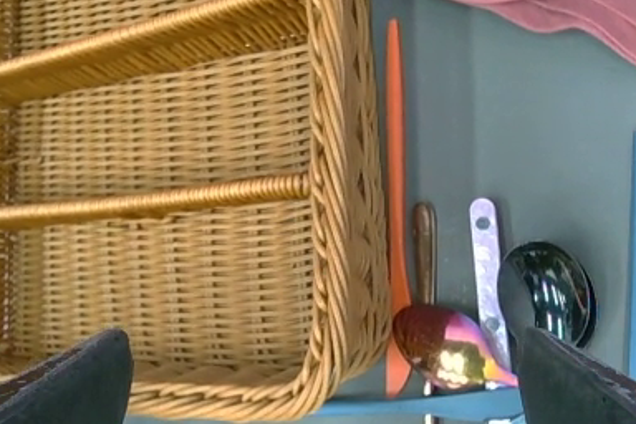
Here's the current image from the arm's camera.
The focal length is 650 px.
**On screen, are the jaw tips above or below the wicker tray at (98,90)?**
The jaw tips appear below the wicker tray at (98,90) in the camera image.

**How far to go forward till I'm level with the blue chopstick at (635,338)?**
Around 0.068 meters forward.

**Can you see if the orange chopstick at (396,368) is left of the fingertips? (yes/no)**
no

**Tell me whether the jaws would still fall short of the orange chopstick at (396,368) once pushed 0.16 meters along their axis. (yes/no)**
no

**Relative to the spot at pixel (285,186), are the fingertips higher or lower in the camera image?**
In the camera image, the fingertips appear lower than the spot at pixel (285,186).

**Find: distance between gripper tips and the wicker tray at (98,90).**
I estimate 0.321 meters.

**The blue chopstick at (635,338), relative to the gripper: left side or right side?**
Should be right.

